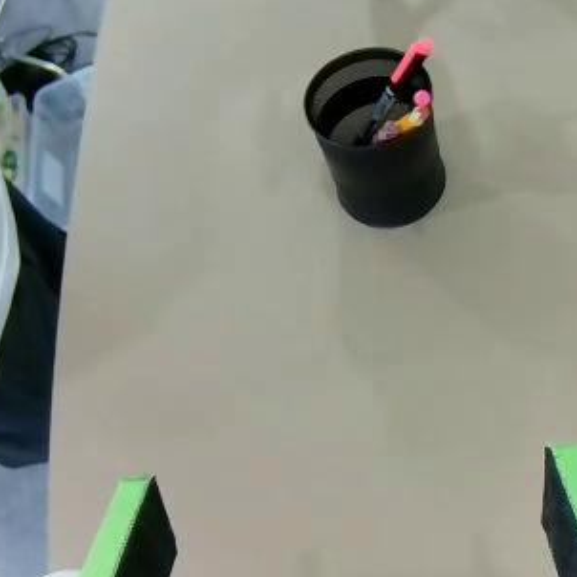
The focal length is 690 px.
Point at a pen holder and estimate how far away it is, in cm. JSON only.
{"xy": [390, 182], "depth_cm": 44.3}
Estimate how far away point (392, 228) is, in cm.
49.7
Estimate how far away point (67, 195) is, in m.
1.769
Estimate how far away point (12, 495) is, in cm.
152.1
